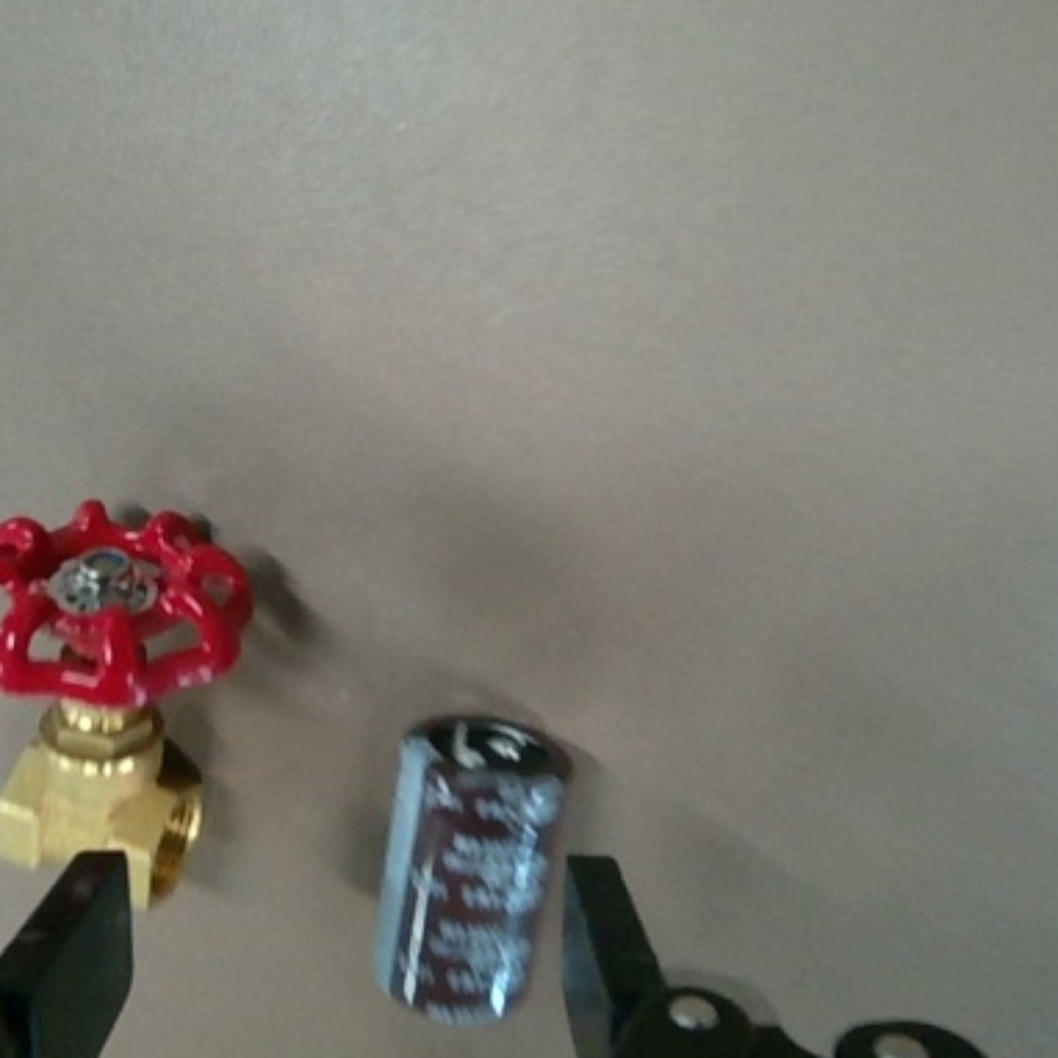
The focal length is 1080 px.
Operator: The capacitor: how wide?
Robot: 2.8 centimeters.
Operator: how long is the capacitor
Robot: 5.3 centimeters.
